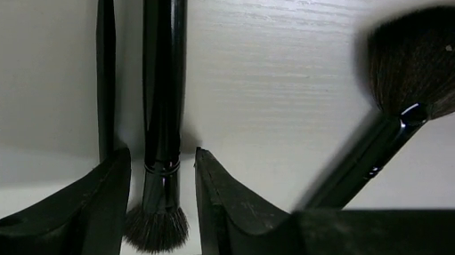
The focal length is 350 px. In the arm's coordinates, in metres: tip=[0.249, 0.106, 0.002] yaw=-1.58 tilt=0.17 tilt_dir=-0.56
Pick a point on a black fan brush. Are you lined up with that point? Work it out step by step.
Black fan brush: pixel (411, 49)
Spot straight below the gripper: (161, 154)
Error right in the picture ≈ 0.088 m
Error up in the picture ≈ 0.050 m
Picture right, in the arm's axes = (cos(yaw), sin(yaw)) = (cos(-1.58), sin(-1.58)) = (-0.009, -1.000)
Picture up, in the arm's axes = (-sin(yaw), cos(yaw)) = (1.000, -0.009)
Move = error right × picture right + error up × picture up = 0.088 × (-0.009, -1.000) + 0.050 × (1.000, -0.009) = (0.049, -0.088) m
Goal = tip + move = (0.249, 0.106) + (0.049, -0.088) = (0.298, 0.018) m
Distance to move = √(0.049² + (-0.088)²) = 0.101 m
Lined up (within 0.02 m)? 0.101 ≥ 0.02, so no
